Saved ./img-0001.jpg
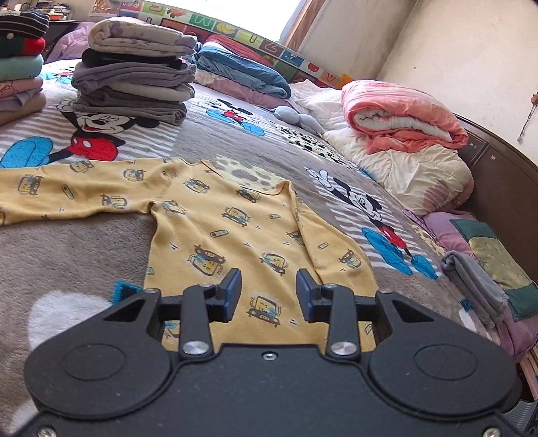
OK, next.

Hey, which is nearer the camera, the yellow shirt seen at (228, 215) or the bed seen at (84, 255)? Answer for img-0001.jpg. The nearer one is the bed.
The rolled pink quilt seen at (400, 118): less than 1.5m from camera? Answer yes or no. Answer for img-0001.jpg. yes
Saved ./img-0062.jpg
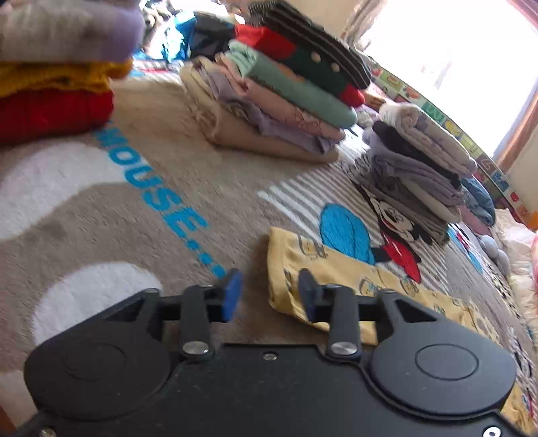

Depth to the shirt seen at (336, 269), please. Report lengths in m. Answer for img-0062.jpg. 0.216m or so.
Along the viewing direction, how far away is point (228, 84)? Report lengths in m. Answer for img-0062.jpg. Somewhere near 0.283m.
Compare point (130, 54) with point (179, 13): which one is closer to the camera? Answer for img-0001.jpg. The closer one is point (130, 54).
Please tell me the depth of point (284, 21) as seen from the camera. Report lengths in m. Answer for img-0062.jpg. Estimated at 0.242m.
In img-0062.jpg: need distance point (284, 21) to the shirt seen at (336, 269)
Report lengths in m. About 0.292m, straight-line.
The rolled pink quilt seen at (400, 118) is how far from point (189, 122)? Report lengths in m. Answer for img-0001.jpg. Looks like 0.852m.
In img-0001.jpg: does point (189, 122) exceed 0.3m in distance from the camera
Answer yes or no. yes
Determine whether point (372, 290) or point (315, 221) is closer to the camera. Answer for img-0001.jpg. It's point (372, 290).
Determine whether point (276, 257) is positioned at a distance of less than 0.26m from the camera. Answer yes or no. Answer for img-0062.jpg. yes
